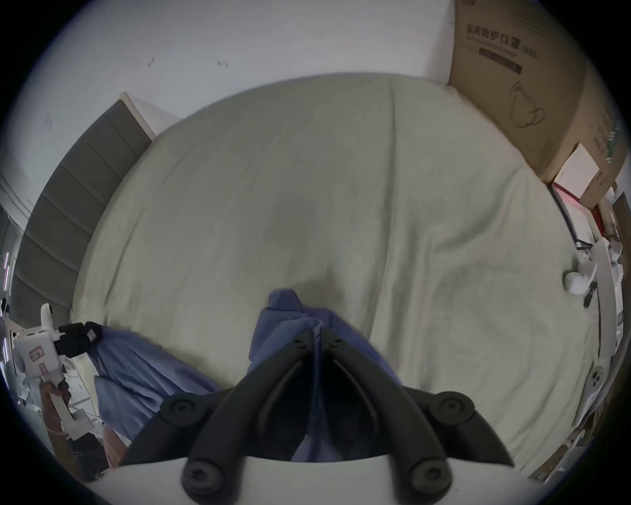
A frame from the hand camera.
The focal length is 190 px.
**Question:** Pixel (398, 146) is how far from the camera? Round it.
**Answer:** 24 centimetres

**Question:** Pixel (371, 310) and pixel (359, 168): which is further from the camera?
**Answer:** Pixel (359, 168)

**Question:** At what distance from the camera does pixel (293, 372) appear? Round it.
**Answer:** 7 centimetres

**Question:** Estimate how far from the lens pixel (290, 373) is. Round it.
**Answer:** 7 centimetres

